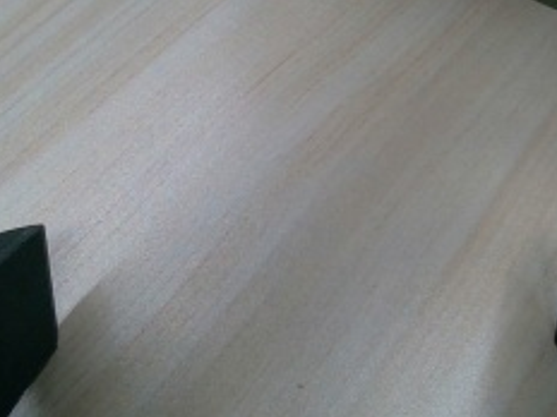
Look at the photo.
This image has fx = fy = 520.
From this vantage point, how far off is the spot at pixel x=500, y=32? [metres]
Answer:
Roughly 0.137 m.
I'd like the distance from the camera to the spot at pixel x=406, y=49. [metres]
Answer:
0.133 m from the camera.
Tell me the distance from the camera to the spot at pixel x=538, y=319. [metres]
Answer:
It's about 0.104 m away.
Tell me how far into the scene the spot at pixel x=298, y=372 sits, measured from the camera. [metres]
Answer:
Around 0.097 m.
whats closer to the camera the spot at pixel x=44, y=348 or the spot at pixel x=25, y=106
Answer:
The closer one is the spot at pixel x=44, y=348.
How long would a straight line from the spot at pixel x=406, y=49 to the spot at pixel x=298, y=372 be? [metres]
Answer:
I'd say 0.085 m.
